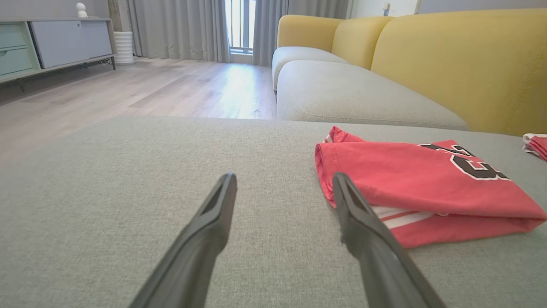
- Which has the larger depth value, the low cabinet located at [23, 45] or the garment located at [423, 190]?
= low cabinet
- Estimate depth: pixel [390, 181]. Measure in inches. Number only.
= 9.9
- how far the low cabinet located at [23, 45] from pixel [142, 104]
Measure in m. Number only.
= 0.852
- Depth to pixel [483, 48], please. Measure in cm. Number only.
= 72.1
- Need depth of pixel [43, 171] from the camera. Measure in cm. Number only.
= 29.4
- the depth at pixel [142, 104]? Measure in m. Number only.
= 1.677
